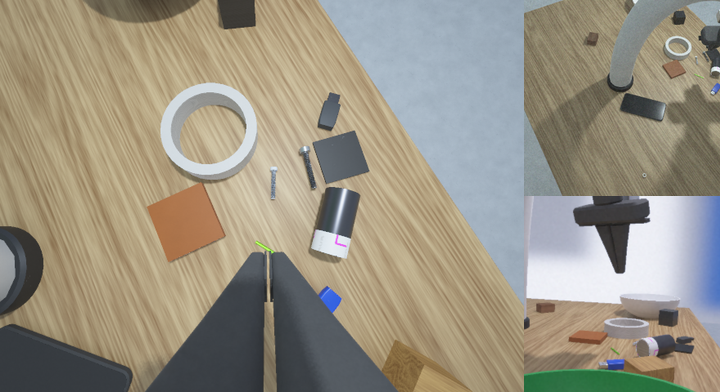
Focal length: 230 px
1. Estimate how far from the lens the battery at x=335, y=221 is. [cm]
Its depth is about 20 cm.
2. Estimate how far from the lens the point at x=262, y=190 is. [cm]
Its depth is about 24 cm.
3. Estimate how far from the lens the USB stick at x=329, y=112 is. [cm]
Its depth is about 24 cm.
